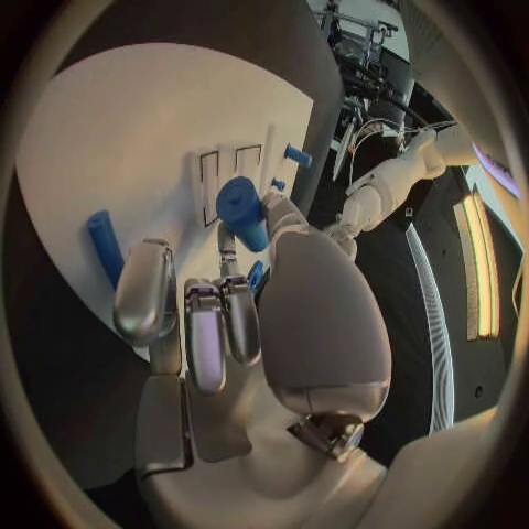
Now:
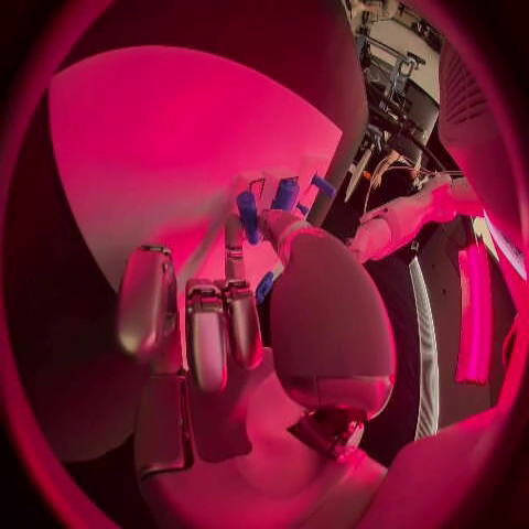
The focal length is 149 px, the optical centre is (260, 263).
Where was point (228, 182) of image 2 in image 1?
[178, 162]
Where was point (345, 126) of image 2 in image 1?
[316, 94]
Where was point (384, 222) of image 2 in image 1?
[372, 189]
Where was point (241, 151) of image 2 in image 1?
[187, 127]
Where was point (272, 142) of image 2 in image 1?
[224, 113]
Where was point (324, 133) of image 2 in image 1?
[290, 101]
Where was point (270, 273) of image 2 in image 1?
[259, 263]
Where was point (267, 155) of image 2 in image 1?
[220, 128]
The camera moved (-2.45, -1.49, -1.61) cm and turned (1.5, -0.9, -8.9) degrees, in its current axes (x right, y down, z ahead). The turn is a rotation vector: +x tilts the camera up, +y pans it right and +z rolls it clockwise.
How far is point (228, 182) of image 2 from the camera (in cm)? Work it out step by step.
Same point in image 1: (178, 162)
Lens distortion: too large to triangulate
Depth by eye ≈ 11.1 cm
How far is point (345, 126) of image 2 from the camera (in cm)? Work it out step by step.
Same point in image 1: (316, 94)
Lens distortion: too large to triangulate
Depth by eye ≈ 24.1 cm
